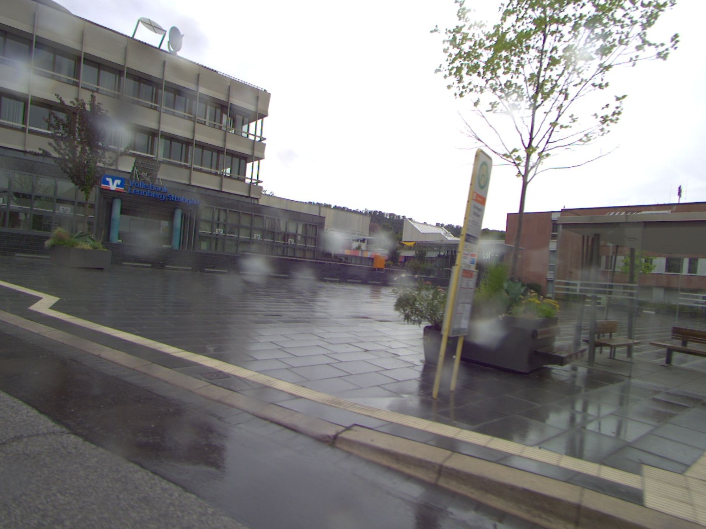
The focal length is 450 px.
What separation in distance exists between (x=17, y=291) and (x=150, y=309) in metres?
3.28

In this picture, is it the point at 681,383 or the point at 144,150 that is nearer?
the point at 681,383

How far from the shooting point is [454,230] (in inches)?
214

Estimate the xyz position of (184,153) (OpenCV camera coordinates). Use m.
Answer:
(-13.02, -8.29, 35.35)

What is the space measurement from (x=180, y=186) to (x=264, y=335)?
28708 millimetres

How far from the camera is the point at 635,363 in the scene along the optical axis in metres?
9.50

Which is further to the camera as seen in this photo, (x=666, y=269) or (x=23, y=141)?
(x=666, y=269)

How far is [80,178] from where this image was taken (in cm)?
1770

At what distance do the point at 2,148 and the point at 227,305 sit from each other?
78.9 ft

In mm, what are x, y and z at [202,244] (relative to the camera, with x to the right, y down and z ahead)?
(-10370, -1329, 31160)

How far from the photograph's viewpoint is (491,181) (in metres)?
5.84

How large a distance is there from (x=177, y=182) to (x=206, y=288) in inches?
818

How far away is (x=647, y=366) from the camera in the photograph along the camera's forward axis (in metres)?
9.40

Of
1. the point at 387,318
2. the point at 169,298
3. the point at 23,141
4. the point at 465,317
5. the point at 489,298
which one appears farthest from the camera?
the point at 23,141

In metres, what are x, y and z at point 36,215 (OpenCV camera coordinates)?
(-17.25, -2.55, 24.86)

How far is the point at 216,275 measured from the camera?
24.4 metres

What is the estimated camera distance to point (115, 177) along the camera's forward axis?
102 ft

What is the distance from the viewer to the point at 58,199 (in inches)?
1007

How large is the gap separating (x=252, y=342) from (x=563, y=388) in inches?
200

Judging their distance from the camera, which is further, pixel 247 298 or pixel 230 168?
pixel 230 168

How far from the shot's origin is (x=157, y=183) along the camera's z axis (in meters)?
30.8

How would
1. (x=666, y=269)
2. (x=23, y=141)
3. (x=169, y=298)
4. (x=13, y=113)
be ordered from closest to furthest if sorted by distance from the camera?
(x=169, y=298)
(x=23, y=141)
(x=13, y=113)
(x=666, y=269)

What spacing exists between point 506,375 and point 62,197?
2697 centimetres
